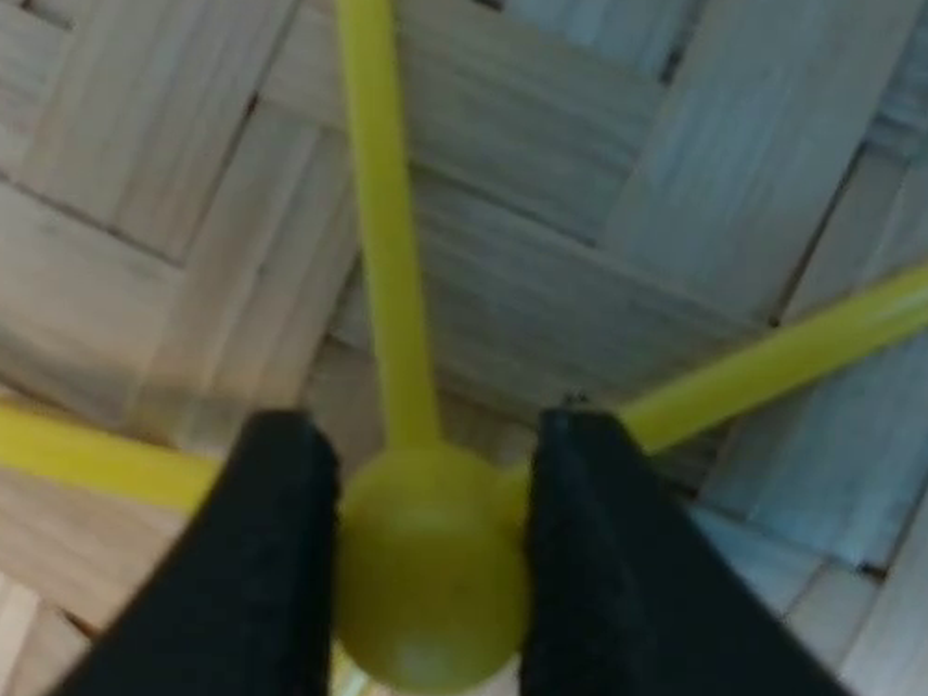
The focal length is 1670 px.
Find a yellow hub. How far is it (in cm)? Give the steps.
Position in the image: (427, 574)
Edge pixels: (431, 446), (431, 695)
Apparent span = 695 - 446 = 249 px
Actual span ≈ 1.7 cm
Depth = focal length * actual span / apparent span = 1670 * 1.7 / 249 = 11.4 cm
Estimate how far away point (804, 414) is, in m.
0.128
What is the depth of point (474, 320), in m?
0.131
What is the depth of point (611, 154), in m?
0.132
